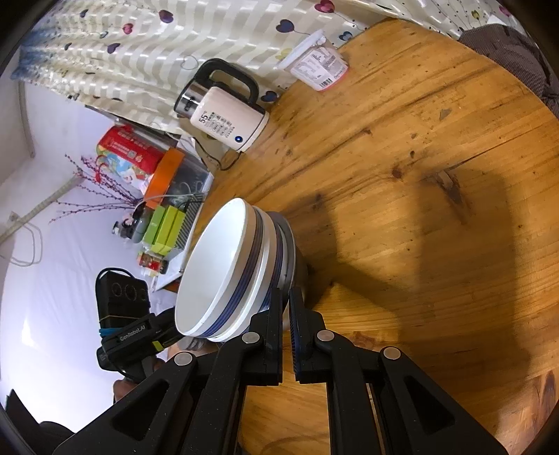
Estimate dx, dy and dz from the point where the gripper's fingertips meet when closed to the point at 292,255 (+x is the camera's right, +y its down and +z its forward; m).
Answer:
(0.008, -0.025, 0.009)

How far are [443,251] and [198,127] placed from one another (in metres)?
0.586

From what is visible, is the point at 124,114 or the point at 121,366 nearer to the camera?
the point at 121,366

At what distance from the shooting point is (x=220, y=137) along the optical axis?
1.689ft

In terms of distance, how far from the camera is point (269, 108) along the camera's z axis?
22.24 inches

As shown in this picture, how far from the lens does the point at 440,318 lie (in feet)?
0.298

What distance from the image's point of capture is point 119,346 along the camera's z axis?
153mm

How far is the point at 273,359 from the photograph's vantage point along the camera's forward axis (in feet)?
0.226

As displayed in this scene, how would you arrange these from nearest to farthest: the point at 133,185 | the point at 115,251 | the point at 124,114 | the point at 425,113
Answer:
1. the point at 425,113
2. the point at 124,114
3. the point at 133,185
4. the point at 115,251

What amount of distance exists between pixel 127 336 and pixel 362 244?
23.2 centimetres

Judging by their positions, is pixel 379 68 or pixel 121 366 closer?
pixel 121 366

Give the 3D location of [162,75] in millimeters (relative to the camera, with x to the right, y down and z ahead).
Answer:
(-356, -495, 444)

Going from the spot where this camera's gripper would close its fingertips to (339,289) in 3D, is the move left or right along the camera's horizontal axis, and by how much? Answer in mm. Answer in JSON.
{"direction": "right", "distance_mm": 46}

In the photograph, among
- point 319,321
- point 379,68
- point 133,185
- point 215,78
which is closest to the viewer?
point 319,321

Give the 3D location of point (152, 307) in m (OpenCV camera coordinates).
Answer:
(-0.802, 0.440, 1.137)

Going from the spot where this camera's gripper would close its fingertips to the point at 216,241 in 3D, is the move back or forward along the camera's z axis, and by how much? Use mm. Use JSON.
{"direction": "forward", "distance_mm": 56}

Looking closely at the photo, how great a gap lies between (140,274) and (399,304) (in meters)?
1.404

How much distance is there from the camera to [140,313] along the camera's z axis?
23.1cm

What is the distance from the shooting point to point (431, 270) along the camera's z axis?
4.21 inches

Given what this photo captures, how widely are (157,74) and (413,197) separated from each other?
0.737 metres

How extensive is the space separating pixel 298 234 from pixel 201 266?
4.14 inches

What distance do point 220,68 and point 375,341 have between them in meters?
0.588

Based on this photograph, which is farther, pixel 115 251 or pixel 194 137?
pixel 115 251

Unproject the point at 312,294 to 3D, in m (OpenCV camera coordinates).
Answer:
(0.029, 0.049, 0.180)

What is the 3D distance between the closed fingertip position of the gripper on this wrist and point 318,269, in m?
0.066

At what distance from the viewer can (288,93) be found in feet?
1.618

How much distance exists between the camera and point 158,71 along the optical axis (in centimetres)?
42.4
